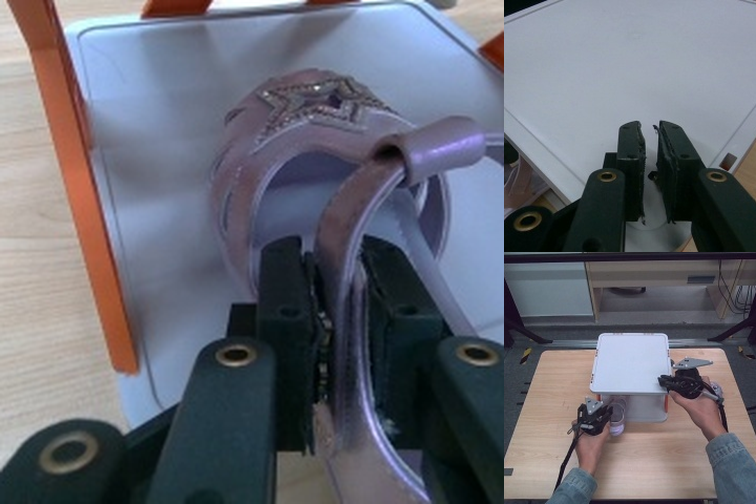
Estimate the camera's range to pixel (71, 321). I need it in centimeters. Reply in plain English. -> 17.5cm.
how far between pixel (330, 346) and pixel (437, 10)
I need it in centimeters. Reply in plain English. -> That's roughly 32.1cm.
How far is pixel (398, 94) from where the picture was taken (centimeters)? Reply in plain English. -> Roughly 26.2cm from the viewpoint.
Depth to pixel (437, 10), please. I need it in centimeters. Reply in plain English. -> 32.7cm or so.
